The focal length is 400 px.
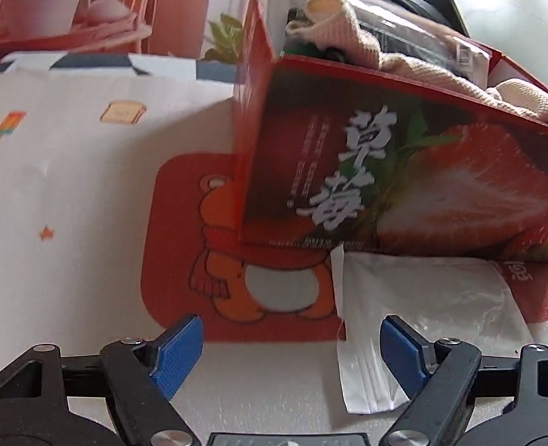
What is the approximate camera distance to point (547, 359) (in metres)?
0.08

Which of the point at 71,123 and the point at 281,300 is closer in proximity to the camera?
the point at 281,300

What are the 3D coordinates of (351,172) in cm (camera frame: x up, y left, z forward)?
(2.9, -4.5, 23.0)

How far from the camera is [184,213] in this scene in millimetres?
278

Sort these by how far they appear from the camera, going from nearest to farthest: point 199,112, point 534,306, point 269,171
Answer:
1. point 269,171
2. point 534,306
3. point 199,112

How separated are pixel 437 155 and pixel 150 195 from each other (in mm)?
200

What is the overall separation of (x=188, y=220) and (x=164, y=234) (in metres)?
0.02

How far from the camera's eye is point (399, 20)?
0.35m

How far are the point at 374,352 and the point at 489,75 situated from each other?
380mm

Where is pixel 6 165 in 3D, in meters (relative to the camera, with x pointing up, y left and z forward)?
(0.048, 0.223, 0.277)

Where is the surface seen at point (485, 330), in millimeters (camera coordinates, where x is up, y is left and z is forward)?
(-74, -145, 241)

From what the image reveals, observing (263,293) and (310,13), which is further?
(310,13)

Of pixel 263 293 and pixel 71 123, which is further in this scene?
pixel 71 123

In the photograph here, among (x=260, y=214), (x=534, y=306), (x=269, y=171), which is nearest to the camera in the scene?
(x=269, y=171)

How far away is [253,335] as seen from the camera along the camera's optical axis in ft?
0.72

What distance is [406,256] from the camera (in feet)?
0.94

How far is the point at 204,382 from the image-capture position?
19.2cm

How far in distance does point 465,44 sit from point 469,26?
103.0cm

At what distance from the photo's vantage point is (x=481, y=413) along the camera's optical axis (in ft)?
0.64

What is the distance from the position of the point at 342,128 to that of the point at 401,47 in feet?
0.67

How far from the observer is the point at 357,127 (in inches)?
8.22

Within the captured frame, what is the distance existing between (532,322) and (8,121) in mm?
505

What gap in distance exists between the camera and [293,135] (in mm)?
210
